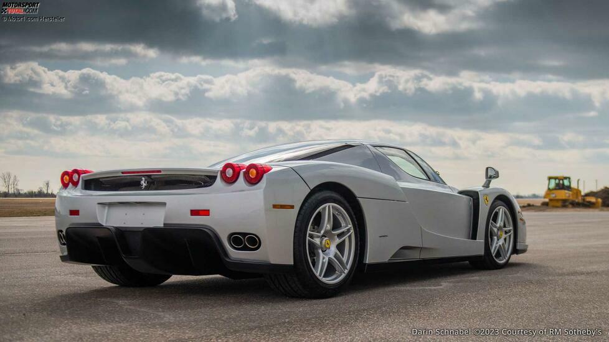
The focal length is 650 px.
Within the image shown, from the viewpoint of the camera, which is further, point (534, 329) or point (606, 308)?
point (606, 308)

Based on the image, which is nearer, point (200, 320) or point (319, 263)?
point (200, 320)

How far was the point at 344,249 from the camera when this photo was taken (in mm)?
5027

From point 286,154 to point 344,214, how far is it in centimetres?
79

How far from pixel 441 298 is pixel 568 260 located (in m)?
3.78

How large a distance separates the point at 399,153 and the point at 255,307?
8.23ft

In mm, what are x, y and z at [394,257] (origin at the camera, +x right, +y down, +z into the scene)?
(765, 733, 5520)

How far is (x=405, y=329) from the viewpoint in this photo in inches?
147

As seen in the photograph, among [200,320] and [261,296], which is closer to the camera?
[200,320]

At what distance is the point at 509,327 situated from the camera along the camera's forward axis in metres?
3.82

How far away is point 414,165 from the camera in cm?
643

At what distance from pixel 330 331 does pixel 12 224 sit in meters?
17.7

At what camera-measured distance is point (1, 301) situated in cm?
463

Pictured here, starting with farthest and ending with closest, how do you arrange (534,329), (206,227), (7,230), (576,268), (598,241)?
(7,230)
(598,241)
(576,268)
(206,227)
(534,329)

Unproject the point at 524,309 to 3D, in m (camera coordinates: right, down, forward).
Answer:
(1.50, 0.95, 4.43)

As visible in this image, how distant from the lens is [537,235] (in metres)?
14.0

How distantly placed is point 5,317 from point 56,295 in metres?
0.96

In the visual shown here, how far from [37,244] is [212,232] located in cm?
707

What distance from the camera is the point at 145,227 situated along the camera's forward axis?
15.1 ft

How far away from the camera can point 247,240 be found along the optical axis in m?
4.44

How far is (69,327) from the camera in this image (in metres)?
3.74

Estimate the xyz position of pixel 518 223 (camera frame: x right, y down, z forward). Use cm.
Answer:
(248, 61, 752)

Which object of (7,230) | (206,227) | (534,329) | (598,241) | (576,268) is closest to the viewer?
(534,329)
